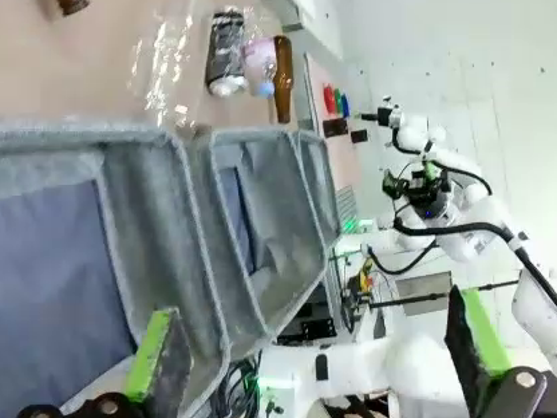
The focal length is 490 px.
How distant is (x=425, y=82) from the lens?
3.177m

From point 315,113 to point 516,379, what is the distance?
188.9 cm

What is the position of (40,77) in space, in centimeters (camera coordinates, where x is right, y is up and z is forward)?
(-19.2, 10.3, 34.9)

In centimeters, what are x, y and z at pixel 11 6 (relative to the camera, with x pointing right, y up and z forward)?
(-21.0, 15.4, 31.6)

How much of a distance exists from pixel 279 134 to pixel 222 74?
0.124 m

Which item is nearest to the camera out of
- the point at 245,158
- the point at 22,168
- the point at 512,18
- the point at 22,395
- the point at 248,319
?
the point at 22,395

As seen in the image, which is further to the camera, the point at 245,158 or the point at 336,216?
the point at 336,216

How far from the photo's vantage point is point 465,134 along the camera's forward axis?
3134 mm

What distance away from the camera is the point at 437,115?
3.180 m

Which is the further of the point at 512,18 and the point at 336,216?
the point at 512,18

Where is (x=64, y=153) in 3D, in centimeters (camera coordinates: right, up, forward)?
(-17.2, 4.3, 36.4)

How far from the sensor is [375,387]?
0.942 m

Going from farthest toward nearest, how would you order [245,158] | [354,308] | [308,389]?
[354,308] → [308,389] → [245,158]

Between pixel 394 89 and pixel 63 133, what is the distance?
126.97 inches

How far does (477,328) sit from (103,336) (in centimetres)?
34.0

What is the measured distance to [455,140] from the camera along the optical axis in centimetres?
315.9

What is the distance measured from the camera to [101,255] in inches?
15.58

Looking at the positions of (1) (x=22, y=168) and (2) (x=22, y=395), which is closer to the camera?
(2) (x=22, y=395)

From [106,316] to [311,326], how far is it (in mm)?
1749

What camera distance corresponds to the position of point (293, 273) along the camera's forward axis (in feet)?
2.343

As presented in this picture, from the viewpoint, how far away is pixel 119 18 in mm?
467

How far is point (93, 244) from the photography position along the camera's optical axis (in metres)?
0.388

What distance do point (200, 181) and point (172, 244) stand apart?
0.071 metres
